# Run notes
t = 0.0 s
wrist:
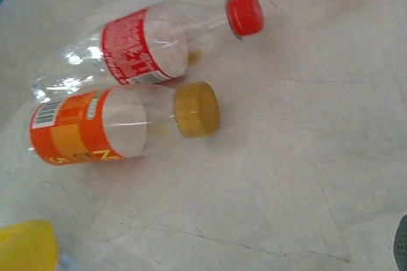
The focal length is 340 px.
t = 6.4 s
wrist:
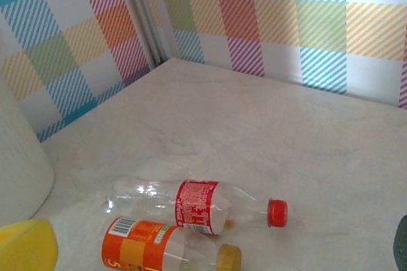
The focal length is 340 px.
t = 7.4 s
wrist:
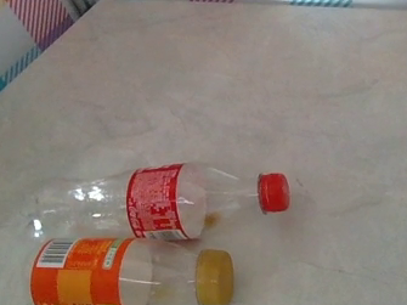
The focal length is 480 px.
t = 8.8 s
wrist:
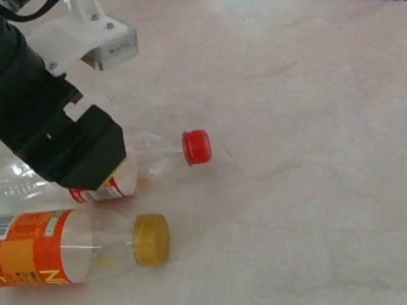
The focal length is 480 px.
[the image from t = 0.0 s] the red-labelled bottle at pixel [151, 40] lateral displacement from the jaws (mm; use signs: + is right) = -55
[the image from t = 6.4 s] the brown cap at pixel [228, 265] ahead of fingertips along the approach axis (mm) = 169
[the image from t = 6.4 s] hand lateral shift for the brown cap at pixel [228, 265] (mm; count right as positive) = 6
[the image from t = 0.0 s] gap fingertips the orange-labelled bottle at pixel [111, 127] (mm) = 178
